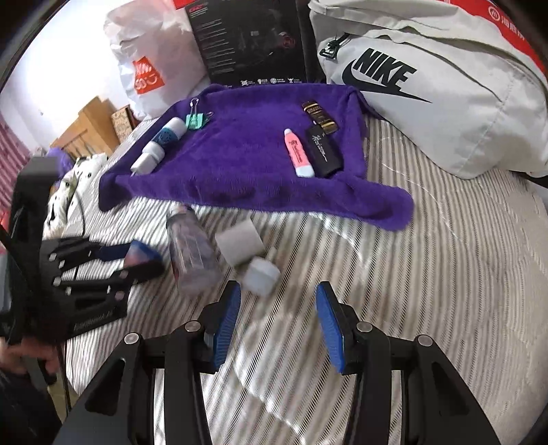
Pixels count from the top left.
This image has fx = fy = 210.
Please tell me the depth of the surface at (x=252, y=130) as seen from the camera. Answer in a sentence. The range from the camera to the surface at (x=252, y=130) is 26 centimetres.
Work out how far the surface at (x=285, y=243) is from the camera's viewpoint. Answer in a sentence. From where the picture was taken, the surface at (x=285, y=243) is about 18 centimetres away.
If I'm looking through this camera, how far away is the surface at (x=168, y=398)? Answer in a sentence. The surface at (x=168, y=398) lies at roughly 4 centimetres from the camera.
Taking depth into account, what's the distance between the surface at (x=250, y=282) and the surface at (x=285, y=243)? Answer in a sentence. The distance from the surface at (x=250, y=282) to the surface at (x=285, y=243) is 5 centimetres.
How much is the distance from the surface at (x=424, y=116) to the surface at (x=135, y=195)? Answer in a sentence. The surface at (x=424, y=116) and the surface at (x=135, y=195) sit about 38 centimetres from each other.
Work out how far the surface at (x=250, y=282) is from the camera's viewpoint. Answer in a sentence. Seen from the camera, the surface at (x=250, y=282) lies at a depth of 15 centimetres.
